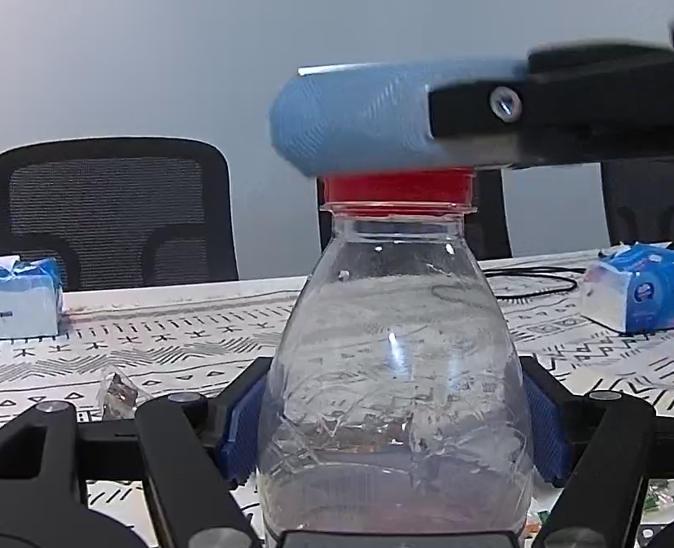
Query: Work out whether the surface at (190, 518) or the surface at (519, 236) is the more distant one.
Result: the surface at (519, 236)
Query: What depth would a depth sensor at the camera report for the surface at (5, 50)? In centimeters, please. Roughly is fine.
Result: 140 centimeters
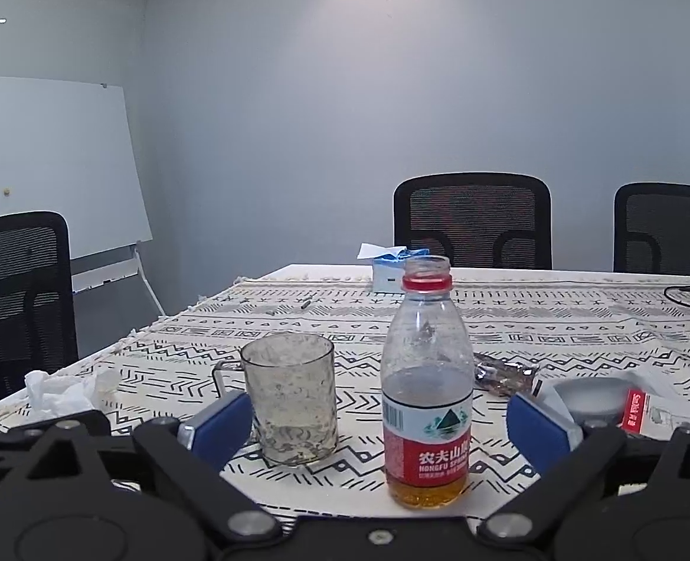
Query: Work out whether the surface at (315, 445) or the surface at (360, 42) is the more distant one.
Result: the surface at (360, 42)
Query: What depth would a depth sensor at the camera report for the surface at (189, 168)? In centimeters, please. Roughly is fine.
Result: 218 centimeters
